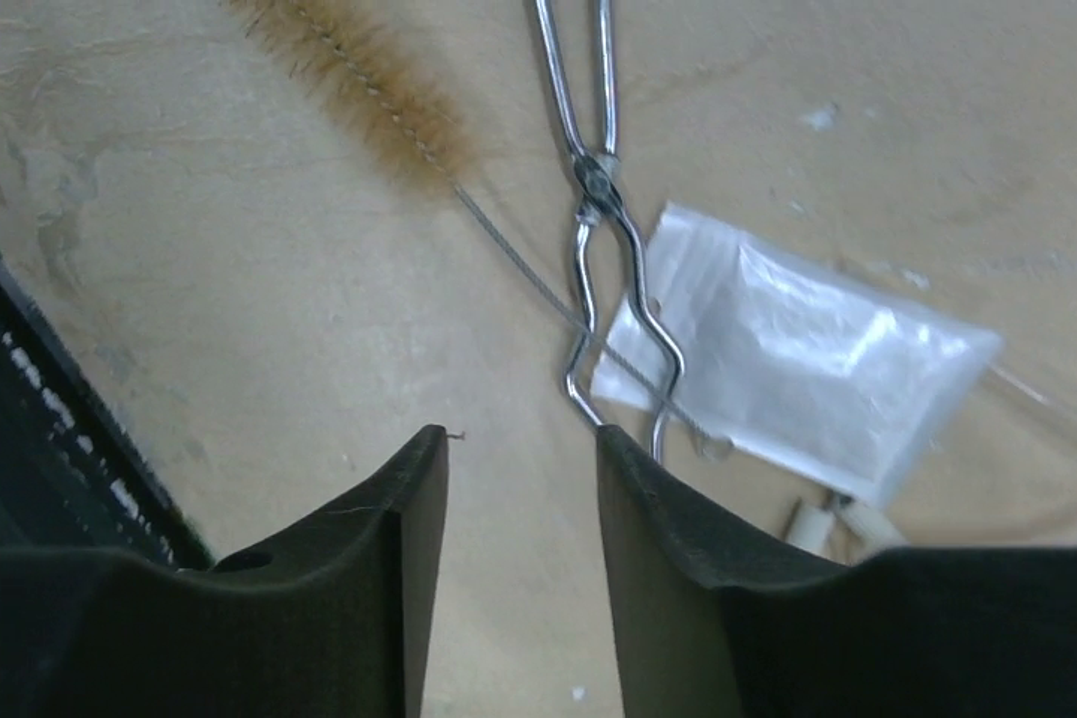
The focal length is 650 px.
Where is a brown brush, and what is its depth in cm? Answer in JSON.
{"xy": [337, 51], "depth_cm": 16.3}
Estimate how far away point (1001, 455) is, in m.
0.20
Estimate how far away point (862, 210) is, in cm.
17.4
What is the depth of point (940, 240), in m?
0.18
